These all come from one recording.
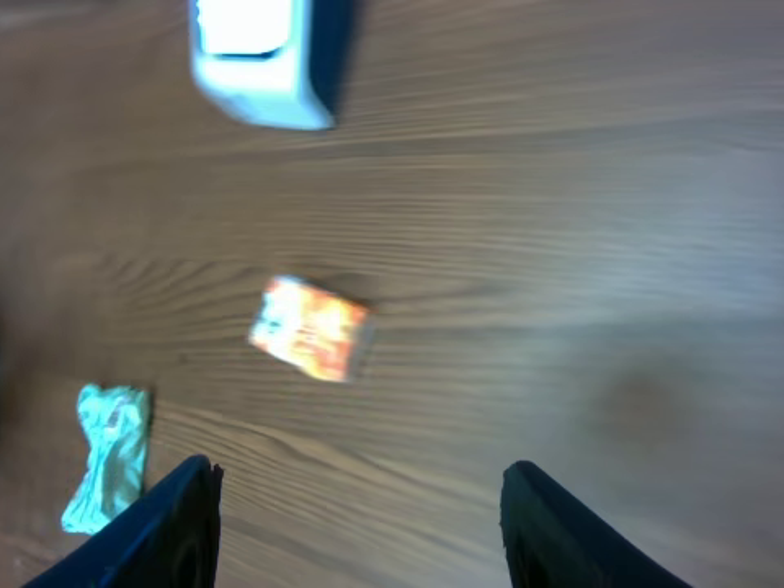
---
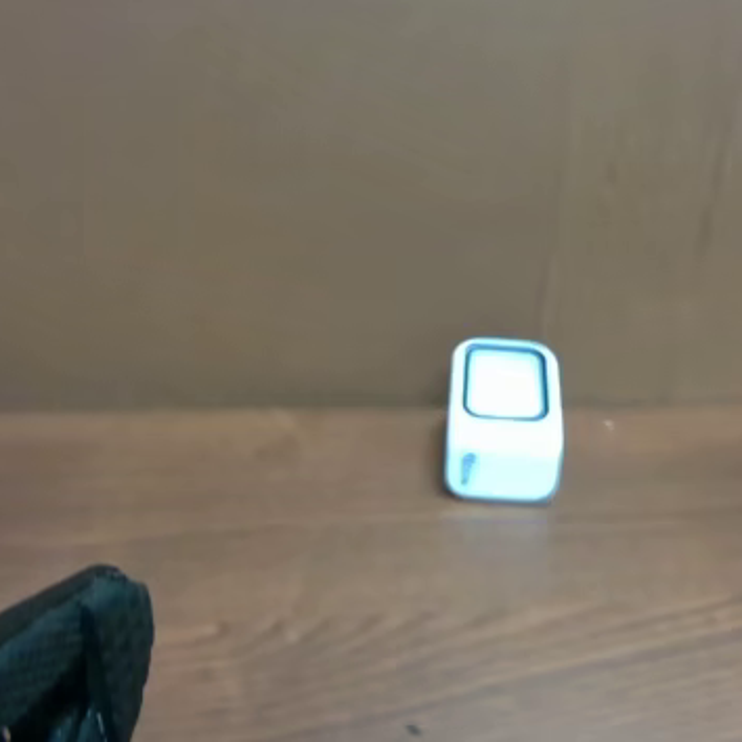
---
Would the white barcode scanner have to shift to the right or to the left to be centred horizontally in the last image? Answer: left
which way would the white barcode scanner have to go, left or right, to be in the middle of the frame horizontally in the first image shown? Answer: right
